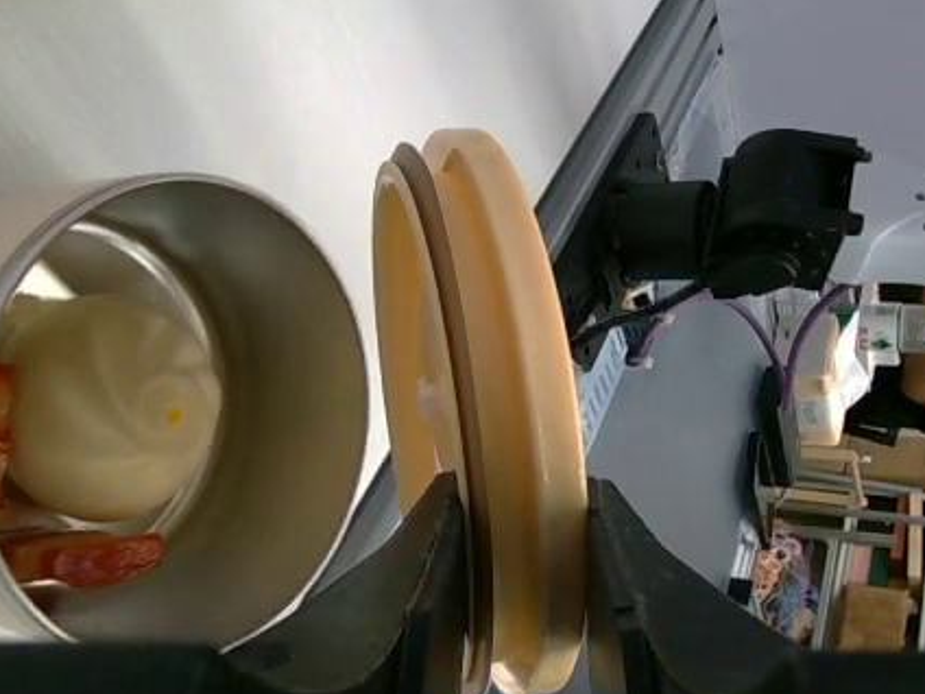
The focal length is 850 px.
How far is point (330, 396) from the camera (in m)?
0.253
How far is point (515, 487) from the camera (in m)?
0.120
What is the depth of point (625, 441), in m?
0.605
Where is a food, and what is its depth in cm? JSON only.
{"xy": [75, 559], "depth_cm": 20.3}
